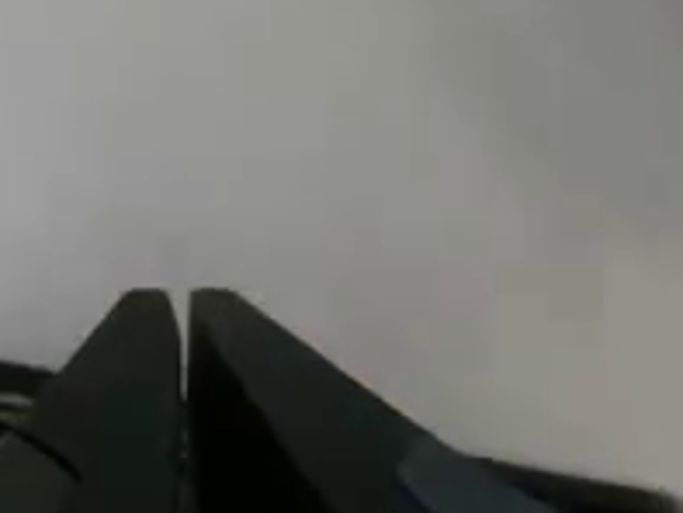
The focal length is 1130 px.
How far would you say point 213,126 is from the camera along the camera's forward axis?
0.257 meters

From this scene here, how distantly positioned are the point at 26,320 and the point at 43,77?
0.055 metres

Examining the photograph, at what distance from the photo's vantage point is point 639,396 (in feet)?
0.911

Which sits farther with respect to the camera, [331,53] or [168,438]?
[331,53]

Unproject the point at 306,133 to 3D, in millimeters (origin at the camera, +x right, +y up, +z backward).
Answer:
(-9, 29, -263)

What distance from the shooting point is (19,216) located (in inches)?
9.56

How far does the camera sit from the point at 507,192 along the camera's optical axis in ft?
0.901

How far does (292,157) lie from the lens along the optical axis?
10.30 inches

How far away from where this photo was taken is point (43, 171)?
0.806 ft

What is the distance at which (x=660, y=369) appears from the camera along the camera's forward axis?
0.280m

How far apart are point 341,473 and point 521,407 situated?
20.3 cm

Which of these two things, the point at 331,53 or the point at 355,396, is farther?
the point at 331,53

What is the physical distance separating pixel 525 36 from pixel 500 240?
50 millimetres

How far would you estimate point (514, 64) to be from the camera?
27.9 cm

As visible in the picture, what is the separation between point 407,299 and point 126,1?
0.094 metres

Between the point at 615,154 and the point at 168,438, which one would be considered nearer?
the point at 168,438

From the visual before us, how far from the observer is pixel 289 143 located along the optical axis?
262 mm

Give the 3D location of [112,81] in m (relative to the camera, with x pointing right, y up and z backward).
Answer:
(-0.052, 0.040, -0.252)

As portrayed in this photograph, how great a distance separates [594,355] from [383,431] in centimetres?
20.5

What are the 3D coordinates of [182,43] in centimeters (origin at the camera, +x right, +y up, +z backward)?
(-3.7, 4.9, -25.8)

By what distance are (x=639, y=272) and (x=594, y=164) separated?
2.7 centimetres
